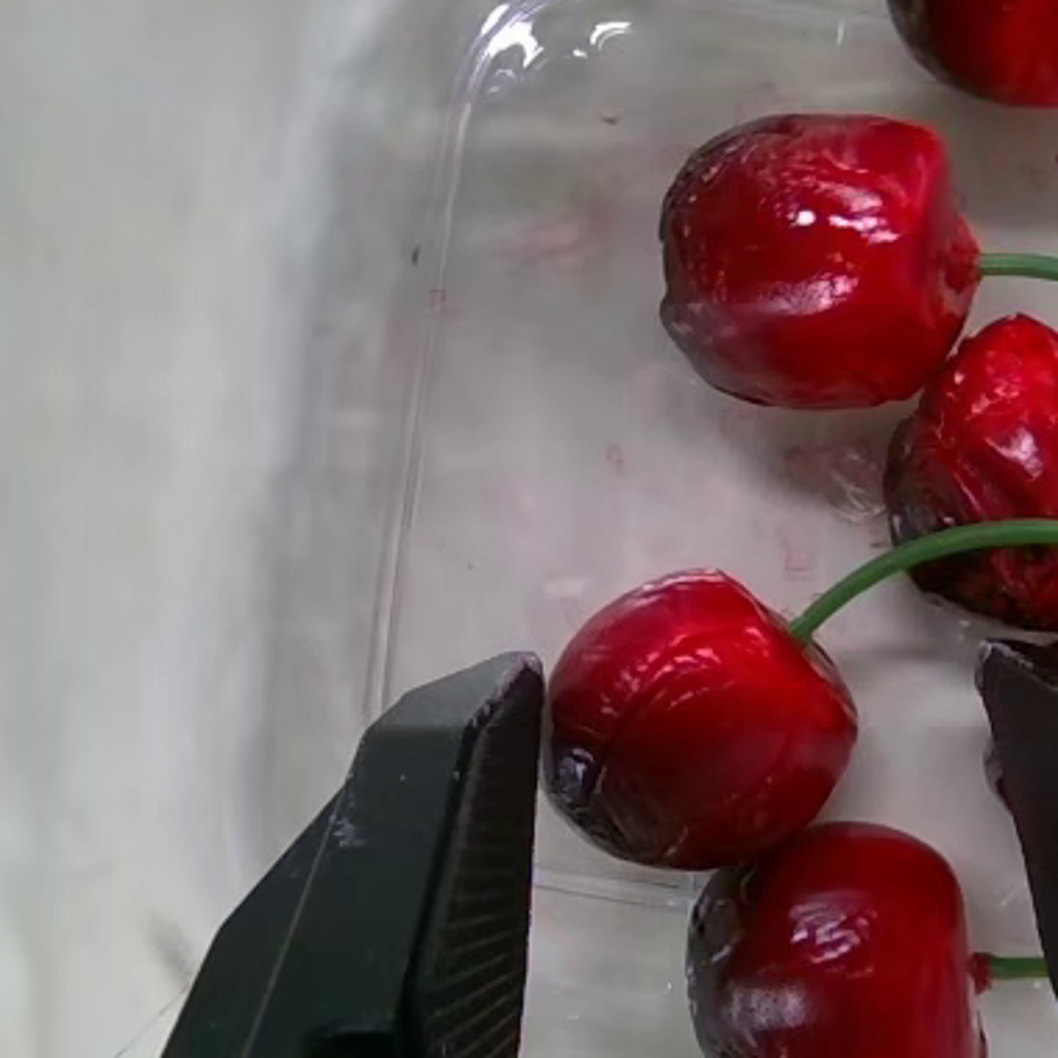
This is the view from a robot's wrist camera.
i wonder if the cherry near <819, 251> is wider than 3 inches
nope
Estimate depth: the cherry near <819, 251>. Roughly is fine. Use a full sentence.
Relative to the camera, the cherry near <819, 251> sits at a depth of 4 inches.
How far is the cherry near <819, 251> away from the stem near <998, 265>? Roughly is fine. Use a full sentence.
The direct distance between the cherry near <819, 251> and the stem near <998, 265> works out to 1 inch.
